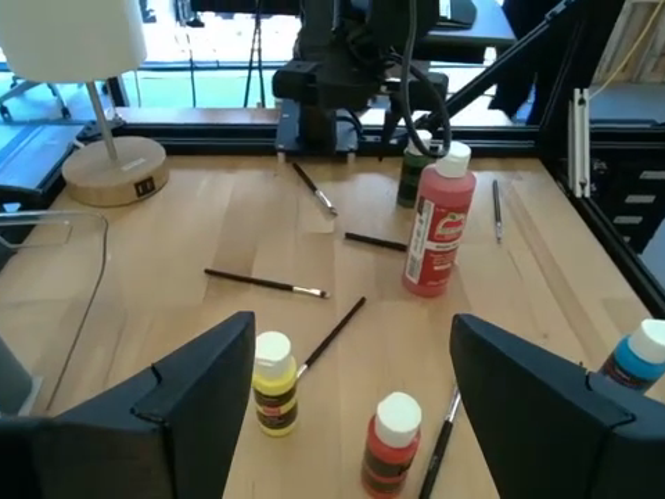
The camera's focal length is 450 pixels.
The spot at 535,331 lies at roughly 45.6 cm from the camera.
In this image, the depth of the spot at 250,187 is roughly 63.4 cm.
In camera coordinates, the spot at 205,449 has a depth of 7.2 cm.
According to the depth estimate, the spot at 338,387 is 39.8 cm from the camera.
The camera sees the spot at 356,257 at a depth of 53.1 cm.
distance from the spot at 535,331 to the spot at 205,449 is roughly 44.6 cm
